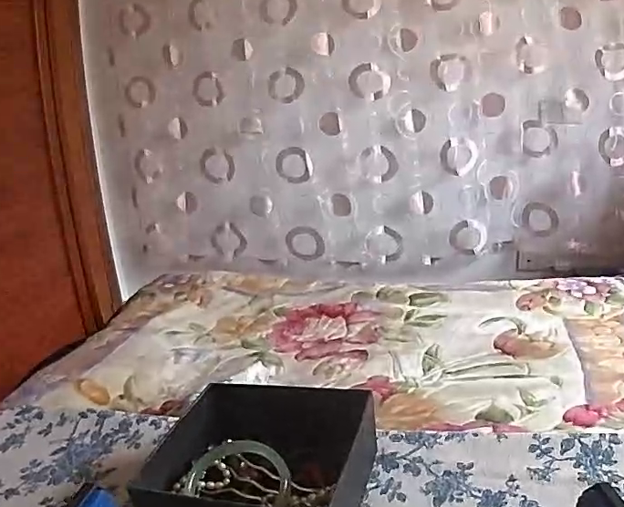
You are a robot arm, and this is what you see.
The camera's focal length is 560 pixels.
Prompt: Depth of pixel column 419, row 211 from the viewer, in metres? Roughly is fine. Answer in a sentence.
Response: Pixel column 419, row 211 sits about 2.2 m away.

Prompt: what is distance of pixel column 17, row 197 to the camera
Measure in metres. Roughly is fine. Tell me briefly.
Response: 1.2 m.

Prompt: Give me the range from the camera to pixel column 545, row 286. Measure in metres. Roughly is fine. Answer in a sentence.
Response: I'd estimate 1.4 m.

